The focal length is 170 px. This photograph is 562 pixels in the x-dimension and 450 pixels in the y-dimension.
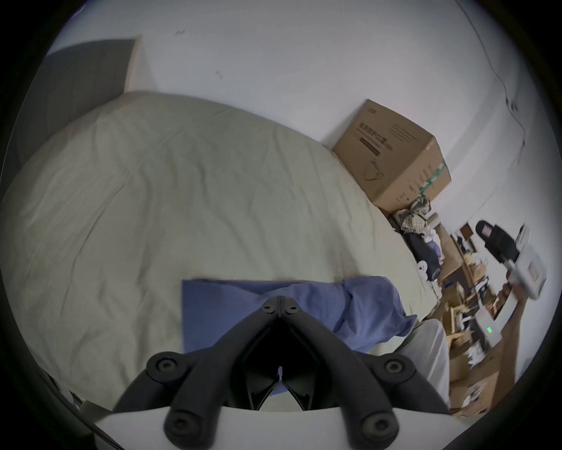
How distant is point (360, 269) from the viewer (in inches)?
15.00

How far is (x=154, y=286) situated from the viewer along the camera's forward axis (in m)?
0.158

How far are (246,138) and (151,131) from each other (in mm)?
329

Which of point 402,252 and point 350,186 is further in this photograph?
point 350,186

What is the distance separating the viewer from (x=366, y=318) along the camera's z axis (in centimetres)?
23.5

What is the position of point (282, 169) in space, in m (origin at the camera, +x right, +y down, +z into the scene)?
(0.003, -0.174, 0.500)

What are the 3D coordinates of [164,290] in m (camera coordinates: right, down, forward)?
(-0.145, 0.081, 0.162)

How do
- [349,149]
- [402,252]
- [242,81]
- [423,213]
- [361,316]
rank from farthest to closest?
[349,149]
[423,213]
[242,81]
[402,252]
[361,316]

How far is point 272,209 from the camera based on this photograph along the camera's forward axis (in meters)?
0.357

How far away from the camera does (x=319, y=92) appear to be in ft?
2.643

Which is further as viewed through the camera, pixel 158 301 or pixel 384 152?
pixel 384 152

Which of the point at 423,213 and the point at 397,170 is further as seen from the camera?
the point at 423,213

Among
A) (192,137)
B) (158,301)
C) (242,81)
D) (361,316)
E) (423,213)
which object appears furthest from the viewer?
(423,213)

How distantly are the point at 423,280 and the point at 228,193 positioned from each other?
0.905 metres

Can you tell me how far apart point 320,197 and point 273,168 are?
166 millimetres

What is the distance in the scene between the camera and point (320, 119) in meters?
0.959

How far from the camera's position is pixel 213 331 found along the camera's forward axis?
16.0 cm

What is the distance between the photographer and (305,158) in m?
0.675

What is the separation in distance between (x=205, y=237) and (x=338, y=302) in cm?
24.1

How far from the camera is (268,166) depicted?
0.470 metres

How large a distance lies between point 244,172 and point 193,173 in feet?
0.419

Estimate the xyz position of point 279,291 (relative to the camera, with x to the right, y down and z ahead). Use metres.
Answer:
(-0.002, 0.095, 0.228)

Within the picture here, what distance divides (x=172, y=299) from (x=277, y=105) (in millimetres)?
1082
